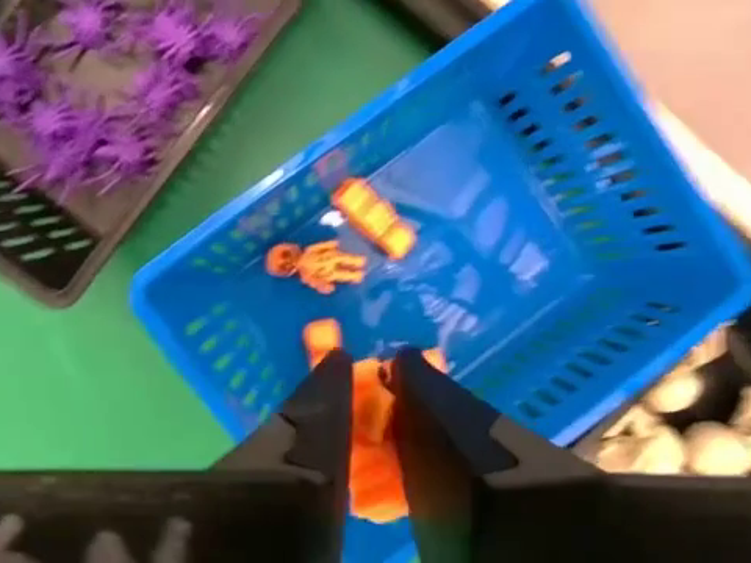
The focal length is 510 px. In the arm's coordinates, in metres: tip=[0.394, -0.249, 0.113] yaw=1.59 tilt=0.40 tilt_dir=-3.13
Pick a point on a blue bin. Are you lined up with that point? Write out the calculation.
Blue bin: pixel (576, 268)
Where the gripper would land: (346, 339)
Offset right in the picture ≈ 0.091 m
Offset up in the picture ≈ 0.028 m
Picture right, in the arm's axes = (cos(yaw), sin(yaw)) = (cos(1.59), sin(1.59)) = (-0.019, 1.000)
Picture up, in the arm's axes = (-sin(yaw), cos(yaw)) = (-1.000, -0.019)
Move = offset right * picture right + offset up * picture up = 0.091 * (-0.019, 1.000) + 0.028 * (-1.000, -0.019) = (-0.030, 0.090) m
Goal = tip + move = (0.394, -0.249) + (-0.030, 0.090) = (0.364, -0.159) m
Length of the move = sqrt((-0.030)^2 + 0.090^2) = 0.095 m
Lined up (within 0.02 m)? 0.095 >= 0.02, so no
